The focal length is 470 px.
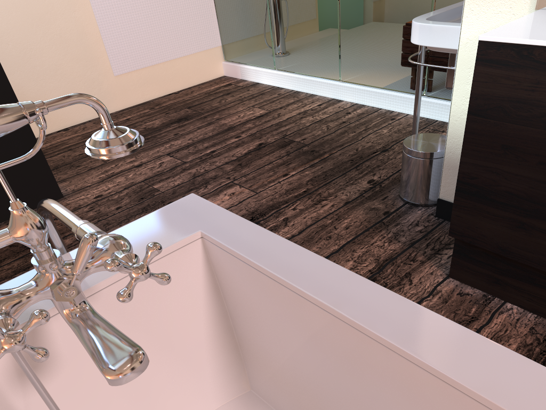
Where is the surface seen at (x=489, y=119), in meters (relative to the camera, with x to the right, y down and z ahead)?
(0.60, -0.29, 1.30)

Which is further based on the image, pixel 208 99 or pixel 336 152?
pixel 208 99

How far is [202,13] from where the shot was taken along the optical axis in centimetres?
401

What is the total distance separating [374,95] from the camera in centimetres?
327

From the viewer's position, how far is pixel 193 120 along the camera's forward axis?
3432mm

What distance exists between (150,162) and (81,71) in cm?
118

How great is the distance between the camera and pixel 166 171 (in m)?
2.75

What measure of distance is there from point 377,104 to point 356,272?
1829mm

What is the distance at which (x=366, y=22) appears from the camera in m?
3.08

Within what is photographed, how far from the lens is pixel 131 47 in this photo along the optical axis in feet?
12.1

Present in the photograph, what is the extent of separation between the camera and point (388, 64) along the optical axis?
3103 mm

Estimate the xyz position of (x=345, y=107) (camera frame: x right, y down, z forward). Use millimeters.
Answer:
(520, -834, 3374)

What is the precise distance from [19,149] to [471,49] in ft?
6.81

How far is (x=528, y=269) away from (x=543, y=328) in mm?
201

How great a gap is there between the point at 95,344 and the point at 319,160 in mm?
2208

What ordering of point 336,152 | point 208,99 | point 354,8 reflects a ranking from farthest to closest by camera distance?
point 208,99 > point 354,8 > point 336,152

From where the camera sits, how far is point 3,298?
1.80 feet

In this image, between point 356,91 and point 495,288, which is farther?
point 356,91

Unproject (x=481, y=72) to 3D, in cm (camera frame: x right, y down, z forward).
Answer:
(55, -40, 126)

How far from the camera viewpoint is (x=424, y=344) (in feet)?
2.11

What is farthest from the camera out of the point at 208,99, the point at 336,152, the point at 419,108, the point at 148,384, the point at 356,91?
the point at 208,99

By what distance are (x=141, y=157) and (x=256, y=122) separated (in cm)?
83

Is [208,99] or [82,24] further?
[208,99]
